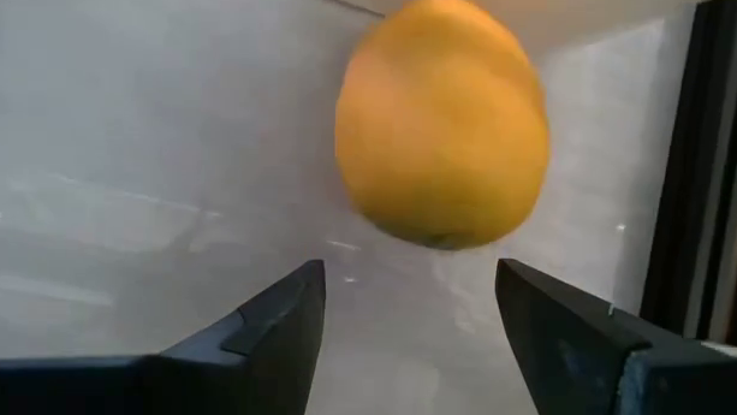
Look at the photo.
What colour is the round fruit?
Yellowish orange
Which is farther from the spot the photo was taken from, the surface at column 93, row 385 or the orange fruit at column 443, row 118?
orange fruit at column 443, row 118
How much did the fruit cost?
I can't tell the fruit's price from a photo.
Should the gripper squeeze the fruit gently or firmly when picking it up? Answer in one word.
Gently
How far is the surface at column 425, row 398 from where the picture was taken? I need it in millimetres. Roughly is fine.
137
